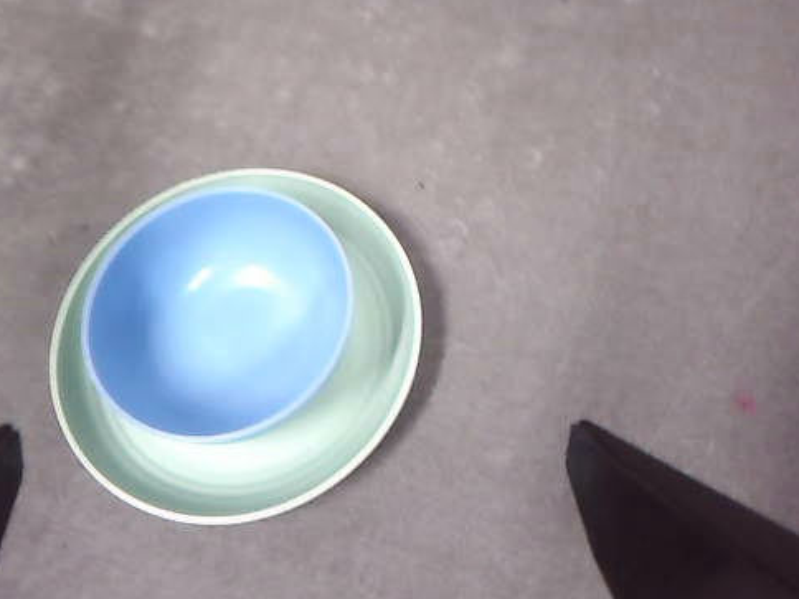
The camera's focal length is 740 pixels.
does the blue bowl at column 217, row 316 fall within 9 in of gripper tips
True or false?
false
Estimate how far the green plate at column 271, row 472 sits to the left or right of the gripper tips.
1.2 cm left
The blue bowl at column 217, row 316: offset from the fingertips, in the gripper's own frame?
4.4 cm left, 10.7 cm down and 28.1 cm forward
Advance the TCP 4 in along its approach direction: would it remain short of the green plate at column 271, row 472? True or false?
true
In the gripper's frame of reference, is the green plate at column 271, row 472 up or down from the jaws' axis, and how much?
16.0 cm down
